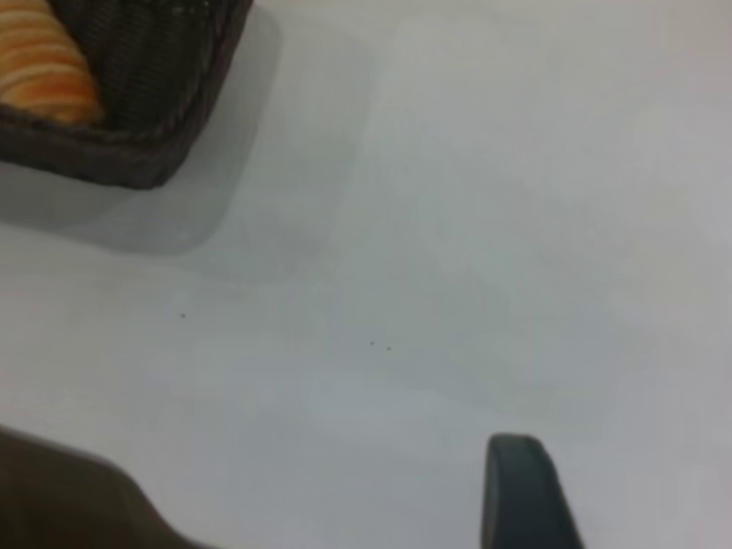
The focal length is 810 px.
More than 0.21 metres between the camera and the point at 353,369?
yes

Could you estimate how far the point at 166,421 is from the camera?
0.414 metres

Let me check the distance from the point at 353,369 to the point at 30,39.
0.248 metres

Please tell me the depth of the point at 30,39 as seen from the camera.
0.435 metres

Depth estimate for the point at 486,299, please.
0.465 metres

